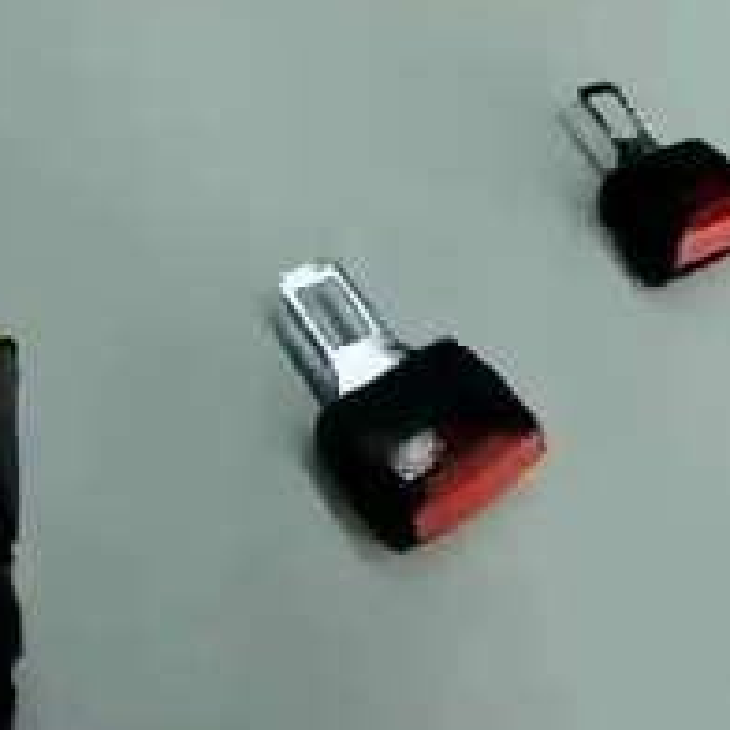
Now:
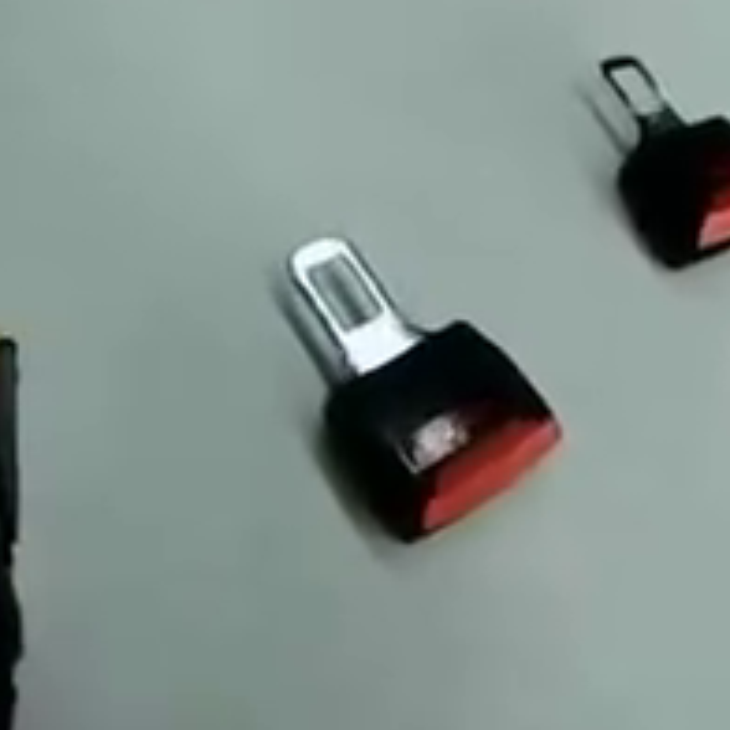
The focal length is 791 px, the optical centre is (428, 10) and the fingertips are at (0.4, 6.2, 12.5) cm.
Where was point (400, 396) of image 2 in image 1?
[389, 411]
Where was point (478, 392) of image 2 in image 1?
[466, 407]
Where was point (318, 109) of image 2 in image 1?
[303, 138]
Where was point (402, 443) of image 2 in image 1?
[392, 456]
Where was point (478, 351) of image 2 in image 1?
[466, 367]
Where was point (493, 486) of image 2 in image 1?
[483, 497]
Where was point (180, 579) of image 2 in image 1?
[174, 589]
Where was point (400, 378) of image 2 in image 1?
[389, 393]
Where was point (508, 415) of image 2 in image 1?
[496, 428]
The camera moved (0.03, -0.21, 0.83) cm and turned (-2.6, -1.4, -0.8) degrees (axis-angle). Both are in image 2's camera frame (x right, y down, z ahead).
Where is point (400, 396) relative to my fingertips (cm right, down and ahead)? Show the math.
In image 1: (389, 411)
Lens distortion: too large to triangulate
Estimated depth ≈ 18.1 cm
Right of the camera ≈ -0.7 cm
Down from the camera ≈ 9.7 cm
From the fingertips = (right, down, depth) - fingertips = (-0.7, 9.7, 18.1) - (0.4, 6.2, 12.5) = (-1.1, 3.5, 5.6) cm
If I closed now, would that point be between the fingertips? no
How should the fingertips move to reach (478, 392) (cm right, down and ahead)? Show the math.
In image 1: (466, 407)
Lens distortion: too large to triangulate
Estimated depth ≈ 18.4 cm
Right of the camera ≈ 1.3 cm
Down from the camera ≈ 9.7 cm
From the fingertips = (right, down, depth) - fingertips = (1.3, 9.7, 18.4) - (0.4, 6.2, 12.5) = (0.9, 3.5, 5.9) cm
If I closed now, would that point be between the fingertips? no
